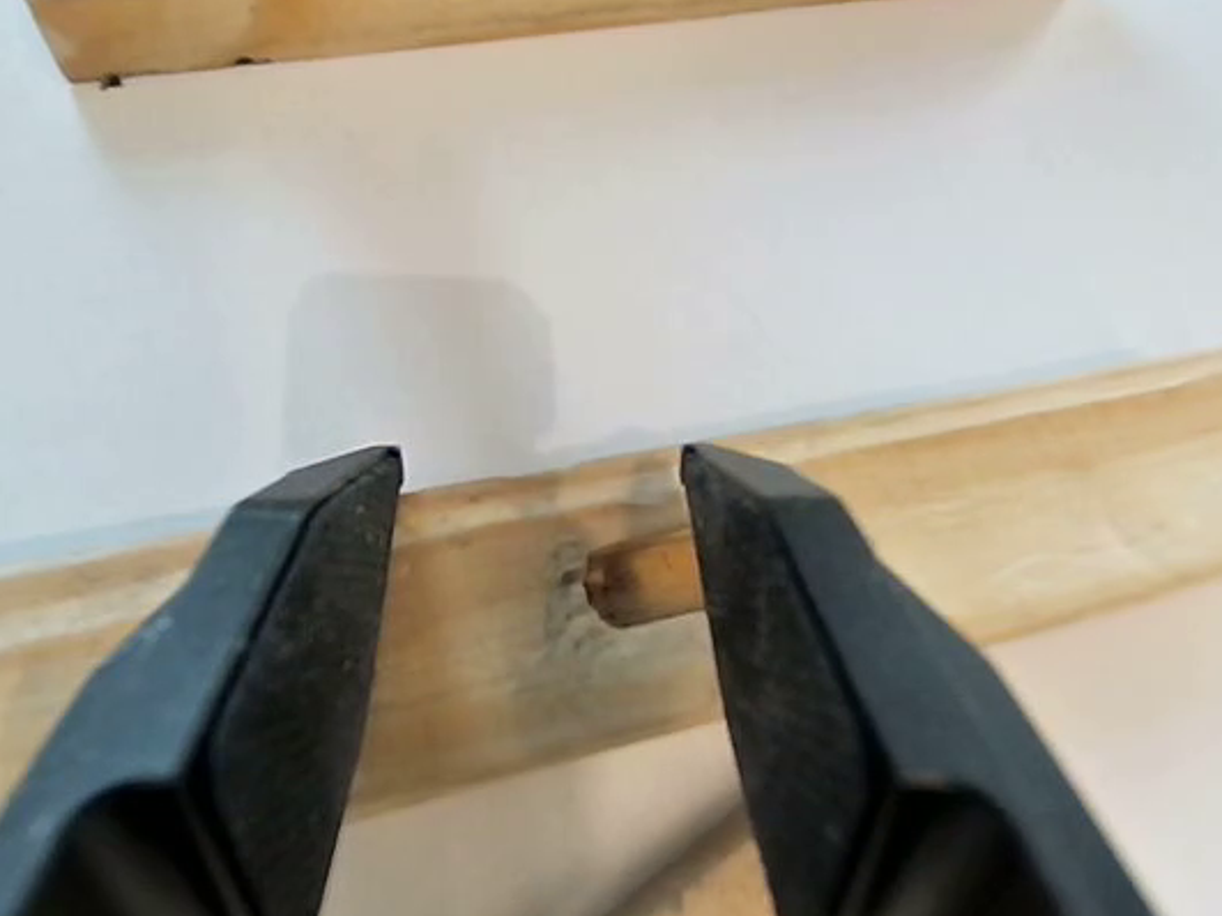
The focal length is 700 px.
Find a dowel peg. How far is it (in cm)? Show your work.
Position in the image: (638, 578)
Endpoints: (633, 538), (651, 621)
Size in pixels = √((651 − 633)² + (621 − 538)²) = 85 px
Physical size ≈ 1.3 cm
Distance from the camera = focal length × physical size ÷ size in pixels = 700 × 1.3 ÷ 85 = 10.7 cm
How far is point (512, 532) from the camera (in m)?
0.108
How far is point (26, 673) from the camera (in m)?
0.093
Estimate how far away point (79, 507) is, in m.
0.113
